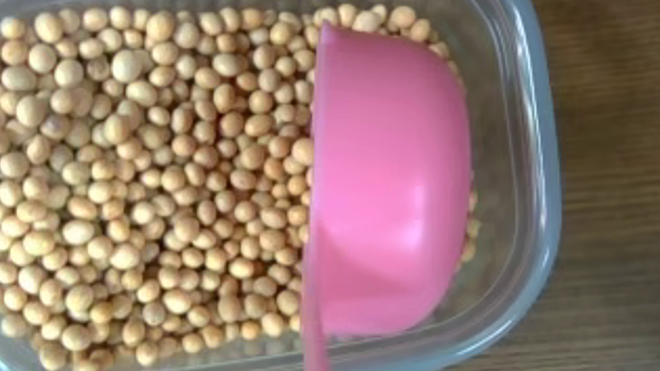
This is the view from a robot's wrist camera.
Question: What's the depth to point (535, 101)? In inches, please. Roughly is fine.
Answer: 7 inches.

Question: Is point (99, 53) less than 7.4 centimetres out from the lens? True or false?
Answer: False.

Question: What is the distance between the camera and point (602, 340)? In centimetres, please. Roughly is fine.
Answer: 24 centimetres.

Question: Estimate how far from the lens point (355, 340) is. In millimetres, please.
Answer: 178 millimetres.

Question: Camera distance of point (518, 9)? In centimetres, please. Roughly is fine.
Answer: 17 centimetres.

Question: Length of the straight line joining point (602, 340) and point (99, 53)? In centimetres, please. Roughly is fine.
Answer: 19 centimetres.

